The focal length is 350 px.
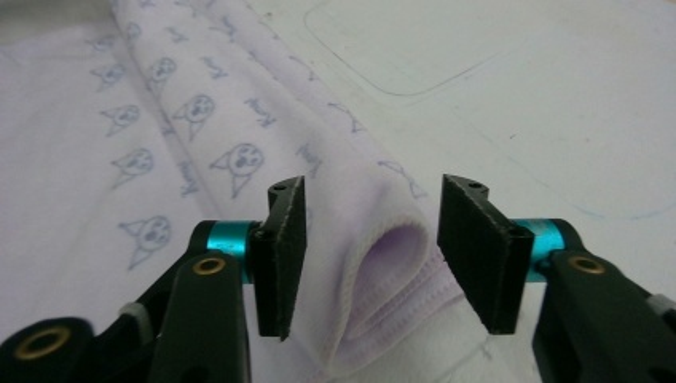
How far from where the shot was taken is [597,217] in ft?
0.546

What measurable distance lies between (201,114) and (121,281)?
0.314 feet

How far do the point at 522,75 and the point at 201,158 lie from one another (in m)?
0.206

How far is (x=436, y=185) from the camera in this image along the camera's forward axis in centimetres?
18.5

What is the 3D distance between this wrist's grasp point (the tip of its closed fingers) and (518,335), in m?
0.088

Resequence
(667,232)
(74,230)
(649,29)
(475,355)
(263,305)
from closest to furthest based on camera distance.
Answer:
(263,305) → (475,355) → (667,232) → (74,230) → (649,29)

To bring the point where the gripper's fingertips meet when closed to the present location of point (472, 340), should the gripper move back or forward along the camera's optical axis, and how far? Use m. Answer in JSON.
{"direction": "forward", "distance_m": 0.029}

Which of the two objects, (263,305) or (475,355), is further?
(475,355)

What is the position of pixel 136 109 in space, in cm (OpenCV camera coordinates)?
(-14.2, -5.8, 24.4)

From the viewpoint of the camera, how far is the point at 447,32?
26.0cm

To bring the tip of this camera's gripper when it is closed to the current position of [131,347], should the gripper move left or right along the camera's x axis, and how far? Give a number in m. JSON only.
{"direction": "left", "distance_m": 0.045}

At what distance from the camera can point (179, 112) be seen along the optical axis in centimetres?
20.0

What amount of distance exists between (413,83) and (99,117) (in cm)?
22.1

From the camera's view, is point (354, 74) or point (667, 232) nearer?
point (667, 232)

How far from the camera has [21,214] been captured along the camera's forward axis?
20.1 cm

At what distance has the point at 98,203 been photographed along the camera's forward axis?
20.0 centimetres

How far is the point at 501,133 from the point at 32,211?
10.93 inches

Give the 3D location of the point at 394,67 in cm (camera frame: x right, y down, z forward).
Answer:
(4.0, -8.6, 24.2)

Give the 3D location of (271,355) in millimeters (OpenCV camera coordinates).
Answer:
(-28, 69, 145)

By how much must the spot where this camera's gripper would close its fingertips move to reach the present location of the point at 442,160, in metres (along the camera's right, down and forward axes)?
(0.050, -0.024, 0.081)

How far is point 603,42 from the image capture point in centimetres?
23.8

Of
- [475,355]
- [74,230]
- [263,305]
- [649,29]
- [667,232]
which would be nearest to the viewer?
[263,305]

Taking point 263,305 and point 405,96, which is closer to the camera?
point 263,305

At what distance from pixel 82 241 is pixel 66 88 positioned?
15.3 centimetres

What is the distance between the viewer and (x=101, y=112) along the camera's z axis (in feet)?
0.810

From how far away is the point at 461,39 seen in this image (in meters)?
0.253

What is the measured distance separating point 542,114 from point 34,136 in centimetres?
33.5
